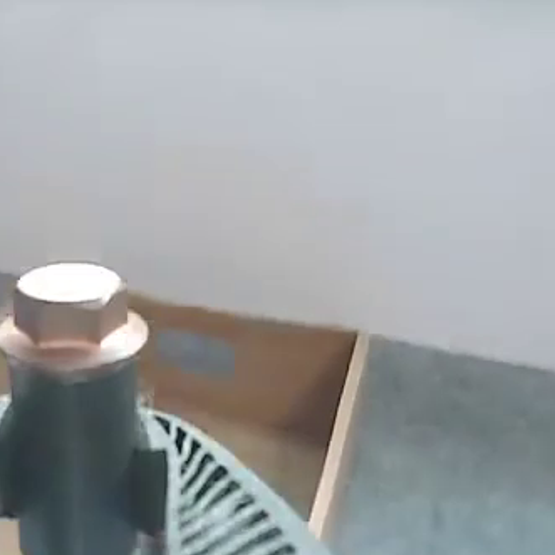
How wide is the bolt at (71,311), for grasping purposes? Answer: 0.017 metres
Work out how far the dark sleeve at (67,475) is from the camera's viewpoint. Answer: 0.110 metres
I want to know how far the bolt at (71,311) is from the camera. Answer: 0.107 metres
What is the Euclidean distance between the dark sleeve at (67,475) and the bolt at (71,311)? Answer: 0.024 metres
